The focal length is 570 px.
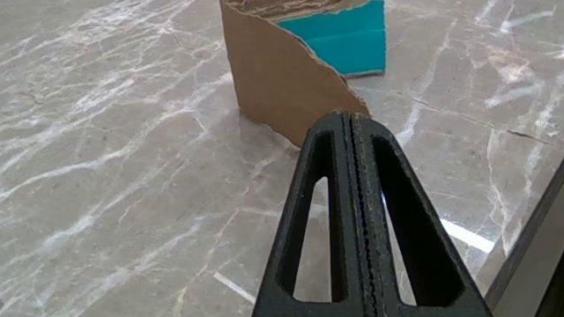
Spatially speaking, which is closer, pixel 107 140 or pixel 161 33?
pixel 107 140

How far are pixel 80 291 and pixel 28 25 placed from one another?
17.1cm

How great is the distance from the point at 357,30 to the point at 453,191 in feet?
0.223

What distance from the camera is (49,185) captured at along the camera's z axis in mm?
187

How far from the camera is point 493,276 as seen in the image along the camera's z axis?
0.484ft

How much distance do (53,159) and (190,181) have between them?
0.051 meters

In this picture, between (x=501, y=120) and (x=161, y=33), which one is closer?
(x=501, y=120)

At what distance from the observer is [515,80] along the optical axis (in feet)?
0.704

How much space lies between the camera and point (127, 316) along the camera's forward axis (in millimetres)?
147

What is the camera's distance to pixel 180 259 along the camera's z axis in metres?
0.160

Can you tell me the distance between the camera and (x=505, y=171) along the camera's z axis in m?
0.176

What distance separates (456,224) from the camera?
160mm

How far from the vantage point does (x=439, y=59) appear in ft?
0.754

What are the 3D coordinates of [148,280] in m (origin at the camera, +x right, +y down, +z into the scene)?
(-0.036, 0.033, 0.155)

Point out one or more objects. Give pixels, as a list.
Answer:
- cardboard scrap [307, 55]

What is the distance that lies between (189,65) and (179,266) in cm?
10.6

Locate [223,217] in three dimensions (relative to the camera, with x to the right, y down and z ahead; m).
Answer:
(-0.017, 0.017, 0.171)
